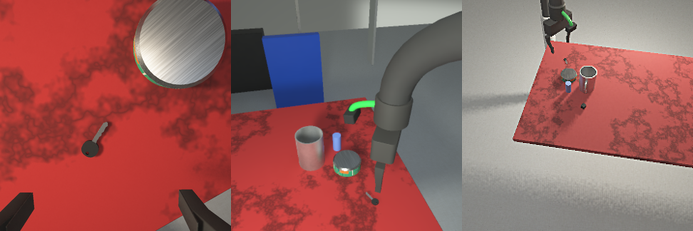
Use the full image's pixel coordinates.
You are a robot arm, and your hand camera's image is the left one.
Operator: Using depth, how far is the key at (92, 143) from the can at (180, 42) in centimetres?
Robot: 13.9 cm
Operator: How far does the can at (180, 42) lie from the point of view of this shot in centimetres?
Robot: 18.5 cm
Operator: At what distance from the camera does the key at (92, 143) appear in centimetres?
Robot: 23.6 cm
